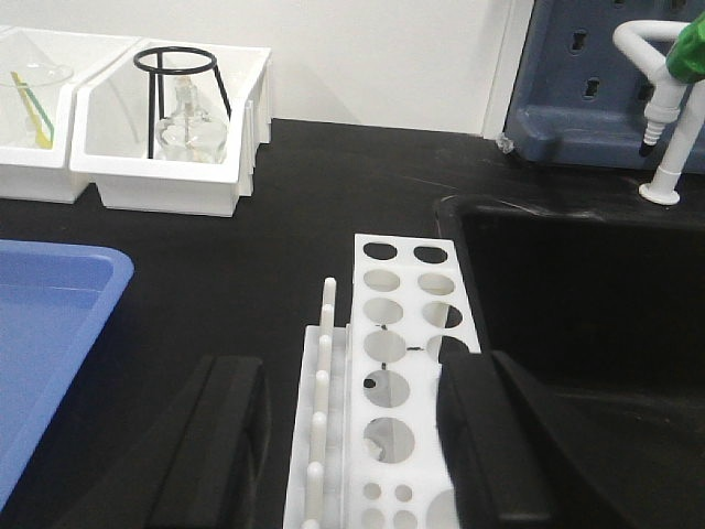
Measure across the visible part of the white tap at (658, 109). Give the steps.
True span ≈ 20.4 cm
Edges: (658, 21), (658, 203)
Span in pixels = 203 − 21 = 182 px
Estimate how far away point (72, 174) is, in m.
0.539
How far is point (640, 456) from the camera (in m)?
0.078
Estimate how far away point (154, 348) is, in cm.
40.5
